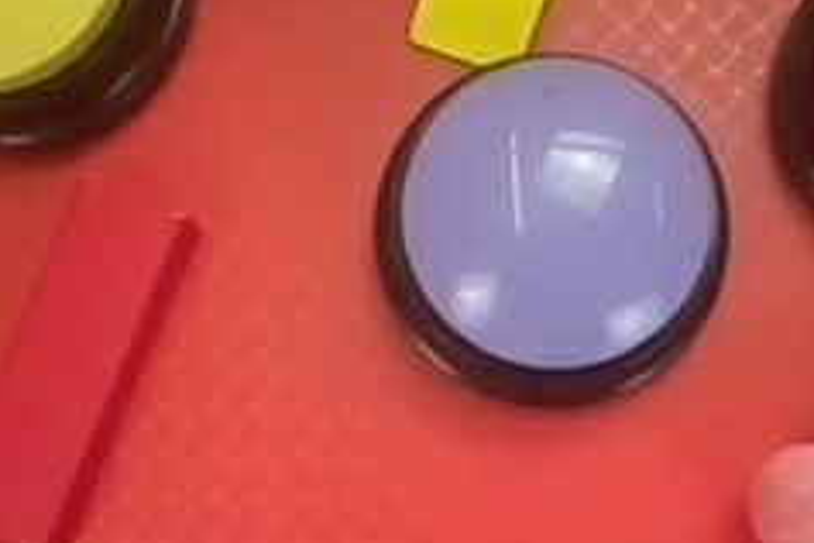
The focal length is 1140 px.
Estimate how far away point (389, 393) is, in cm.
29.7
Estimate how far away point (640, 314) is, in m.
0.27
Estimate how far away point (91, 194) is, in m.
0.28
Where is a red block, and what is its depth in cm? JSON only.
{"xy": [70, 362], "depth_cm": 28.2}
